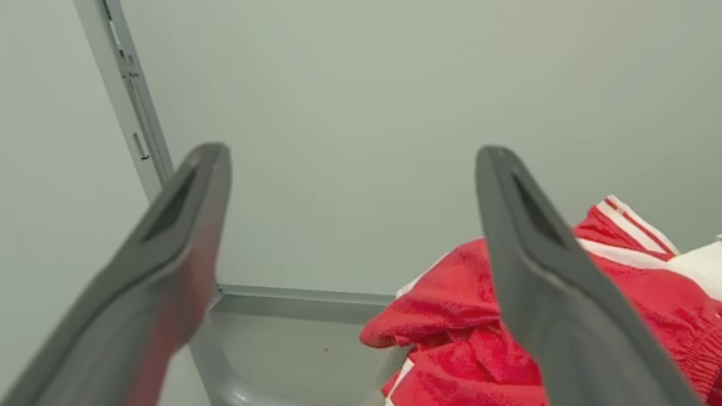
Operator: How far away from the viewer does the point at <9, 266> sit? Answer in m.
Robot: approx. 0.571 m
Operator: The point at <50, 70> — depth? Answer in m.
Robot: approx. 0.598 m
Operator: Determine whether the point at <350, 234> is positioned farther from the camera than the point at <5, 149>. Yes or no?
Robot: yes
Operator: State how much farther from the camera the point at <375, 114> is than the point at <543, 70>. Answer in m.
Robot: approx. 0.109 m
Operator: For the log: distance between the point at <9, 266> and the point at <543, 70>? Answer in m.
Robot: approx. 0.613 m
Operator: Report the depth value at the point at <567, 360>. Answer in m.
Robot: approx. 0.075 m
